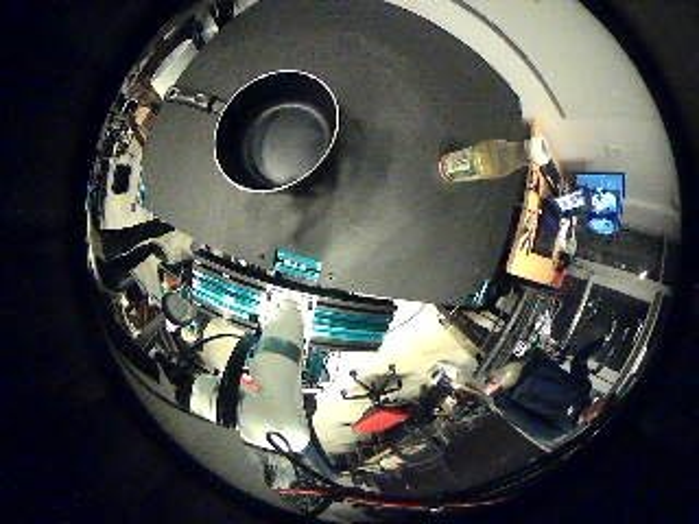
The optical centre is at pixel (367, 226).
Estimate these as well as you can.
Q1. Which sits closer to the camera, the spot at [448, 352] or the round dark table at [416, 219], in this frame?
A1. the round dark table at [416, 219]

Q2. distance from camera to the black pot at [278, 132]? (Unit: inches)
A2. 10.1 inches

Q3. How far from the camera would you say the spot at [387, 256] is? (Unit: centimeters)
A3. 33.7 centimeters

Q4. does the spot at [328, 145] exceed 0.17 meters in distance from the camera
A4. yes

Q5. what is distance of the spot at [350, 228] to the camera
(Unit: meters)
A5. 0.312 meters

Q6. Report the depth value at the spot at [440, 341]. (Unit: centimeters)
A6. 153.1 centimeters

